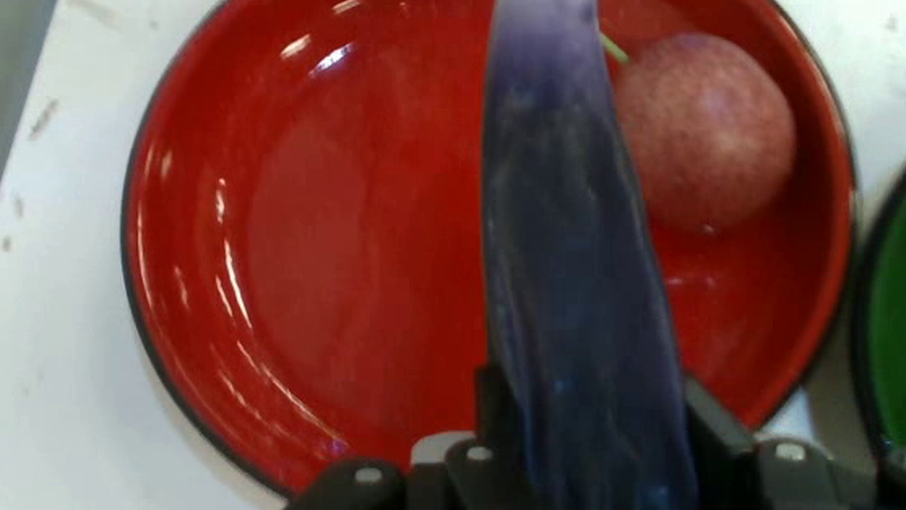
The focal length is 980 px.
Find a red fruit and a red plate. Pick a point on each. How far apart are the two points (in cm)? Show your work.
Red fruit: pixel (705, 130), depth ≈ 30.1 cm
Red plate: pixel (281, 236), depth ≈ 36.5 cm
Difference across the image ≈ 14.2 cm
Depth difference = 36.5 − 30.1 = 6.4 cm
Distance = √(difference across the image² + depth difference²) = √(14.2² + 6.4²) = 15.6 cm
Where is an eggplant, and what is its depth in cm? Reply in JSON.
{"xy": [580, 302], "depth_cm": 15.9}
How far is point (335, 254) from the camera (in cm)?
36.1
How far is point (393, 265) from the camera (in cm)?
35.7
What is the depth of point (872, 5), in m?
0.377
